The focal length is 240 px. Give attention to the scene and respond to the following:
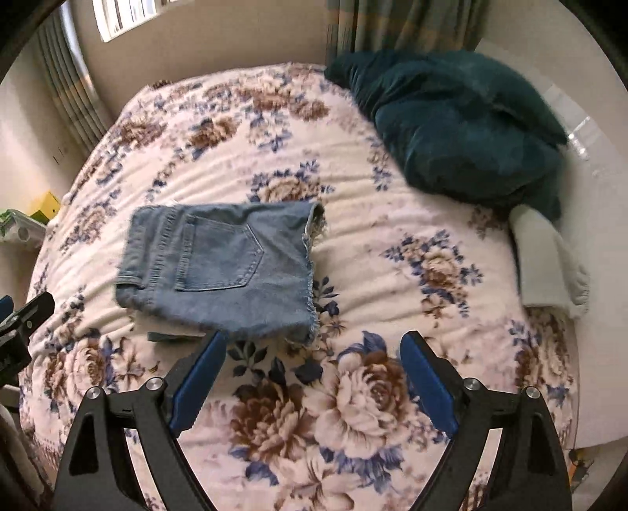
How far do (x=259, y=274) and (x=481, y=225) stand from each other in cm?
51.9

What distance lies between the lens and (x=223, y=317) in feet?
0.848

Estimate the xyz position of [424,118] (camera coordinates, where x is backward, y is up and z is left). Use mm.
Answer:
(-432, 333, -256)

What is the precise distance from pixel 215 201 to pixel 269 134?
0.244m

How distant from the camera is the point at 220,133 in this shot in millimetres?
537

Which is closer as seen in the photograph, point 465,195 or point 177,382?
point 177,382

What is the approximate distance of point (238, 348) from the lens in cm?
32.5

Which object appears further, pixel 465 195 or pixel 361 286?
pixel 465 195

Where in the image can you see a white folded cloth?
(546,267)

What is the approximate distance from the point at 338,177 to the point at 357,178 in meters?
0.044

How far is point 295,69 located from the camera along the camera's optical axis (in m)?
0.770

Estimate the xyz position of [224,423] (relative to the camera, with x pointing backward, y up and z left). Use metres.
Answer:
(-0.275, -0.227, 0.127)

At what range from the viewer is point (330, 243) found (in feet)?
1.371

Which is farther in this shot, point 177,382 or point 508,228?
point 508,228

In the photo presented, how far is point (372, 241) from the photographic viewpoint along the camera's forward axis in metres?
0.426

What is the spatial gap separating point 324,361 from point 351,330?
63 mm

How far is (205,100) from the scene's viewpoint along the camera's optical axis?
2.054 feet

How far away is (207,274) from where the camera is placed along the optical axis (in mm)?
284
